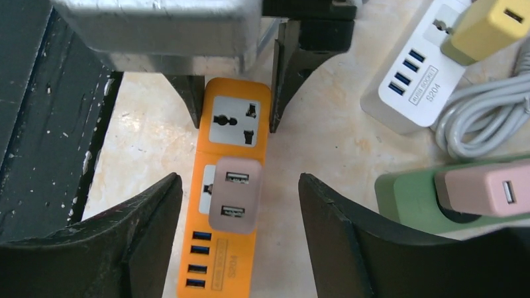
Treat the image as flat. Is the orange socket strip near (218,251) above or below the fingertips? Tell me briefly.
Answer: The orange socket strip near (218,251) appears below the fingertips in the image.
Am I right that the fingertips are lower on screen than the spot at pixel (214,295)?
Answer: No.
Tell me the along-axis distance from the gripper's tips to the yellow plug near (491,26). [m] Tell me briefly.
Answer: Something like 0.084 metres.
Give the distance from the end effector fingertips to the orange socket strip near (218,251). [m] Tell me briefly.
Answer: 0.071 metres from the fingertips.
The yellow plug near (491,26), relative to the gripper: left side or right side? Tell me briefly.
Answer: The answer is right.
